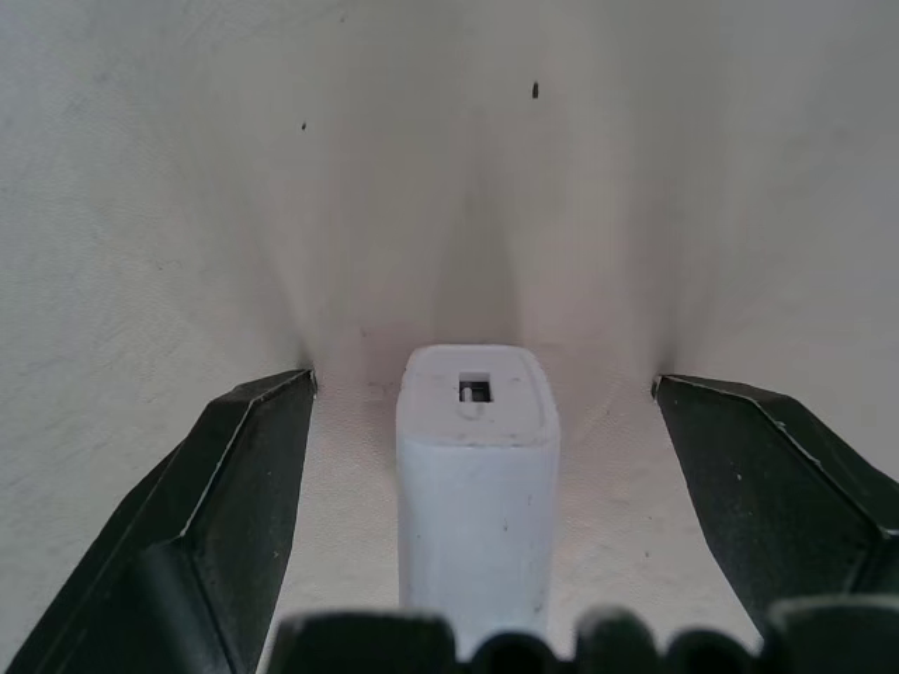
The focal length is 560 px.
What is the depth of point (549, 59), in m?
0.090
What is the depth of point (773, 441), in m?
0.071
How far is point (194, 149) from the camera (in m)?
0.094
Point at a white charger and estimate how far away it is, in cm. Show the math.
Position in the image: (475, 407)
Opposite edges: (399, 501), (554, 501)
Apparent span = 554 - 399 = 155 px
Actual span ≈ 2.1 cm
Distance from the camera = focal length * actual span / apparent span = 560 * 2.1 / 155 = 7.6 cm
